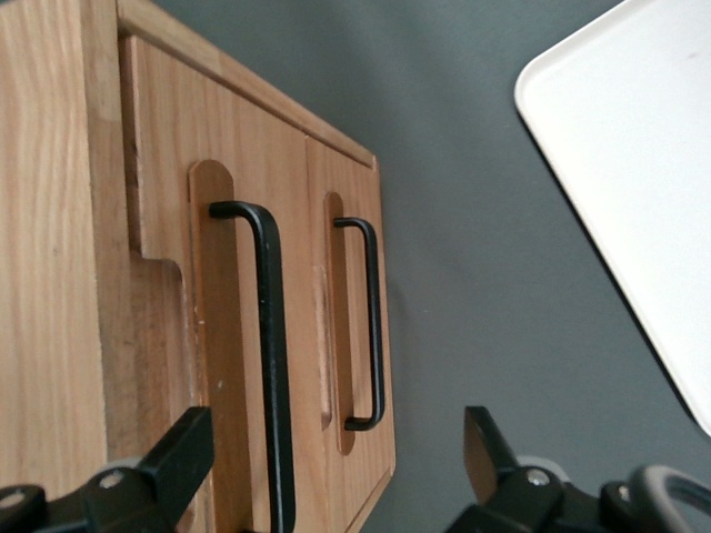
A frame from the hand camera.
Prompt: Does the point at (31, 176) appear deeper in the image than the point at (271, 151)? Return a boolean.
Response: false

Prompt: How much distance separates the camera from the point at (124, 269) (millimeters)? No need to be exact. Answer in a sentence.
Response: It's 160 millimeters away.

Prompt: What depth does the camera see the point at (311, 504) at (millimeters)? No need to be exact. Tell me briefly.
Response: Estimated at 281 millimeters.

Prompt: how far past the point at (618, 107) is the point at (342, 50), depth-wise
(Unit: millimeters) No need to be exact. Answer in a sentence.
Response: The point at (342, 50) sits 95 millimeters further back.

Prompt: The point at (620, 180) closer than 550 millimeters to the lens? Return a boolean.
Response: true

